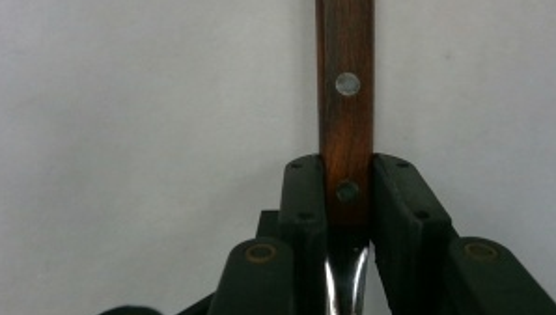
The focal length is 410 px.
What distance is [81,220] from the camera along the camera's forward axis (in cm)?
11.4

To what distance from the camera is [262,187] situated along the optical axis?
4.42 inches

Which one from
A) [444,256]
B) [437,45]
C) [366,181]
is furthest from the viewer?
[437,45]

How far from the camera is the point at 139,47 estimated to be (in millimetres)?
116

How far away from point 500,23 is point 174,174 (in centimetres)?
10.1

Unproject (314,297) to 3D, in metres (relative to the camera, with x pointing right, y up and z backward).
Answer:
(0.007, -0.025, -0.072)

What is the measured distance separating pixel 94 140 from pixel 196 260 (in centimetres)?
4.3

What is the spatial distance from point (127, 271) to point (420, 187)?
8.1 centimetres

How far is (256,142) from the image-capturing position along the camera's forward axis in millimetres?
113

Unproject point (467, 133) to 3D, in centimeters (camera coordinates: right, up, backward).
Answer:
(5.3, 0.7, -11.0)

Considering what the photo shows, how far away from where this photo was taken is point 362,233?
89 millimetres

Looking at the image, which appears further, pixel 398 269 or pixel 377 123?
pixel 377 123

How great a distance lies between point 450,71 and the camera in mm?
111

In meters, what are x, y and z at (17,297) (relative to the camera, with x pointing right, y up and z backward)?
(-0.070, -0.038, -0.114)

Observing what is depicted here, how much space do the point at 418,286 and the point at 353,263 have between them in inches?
0.83

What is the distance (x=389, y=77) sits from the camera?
111mm

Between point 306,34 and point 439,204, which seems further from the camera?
point 306,34

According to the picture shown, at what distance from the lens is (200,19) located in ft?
0.377

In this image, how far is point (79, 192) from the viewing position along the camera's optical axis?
0.115 m

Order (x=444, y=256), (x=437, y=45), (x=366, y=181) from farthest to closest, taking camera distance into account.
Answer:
(x=437, y=45) → (x=366, y=181) → (x=444, y=256)

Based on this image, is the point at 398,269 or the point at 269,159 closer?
the point at 398,269

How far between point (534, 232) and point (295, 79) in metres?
0.080
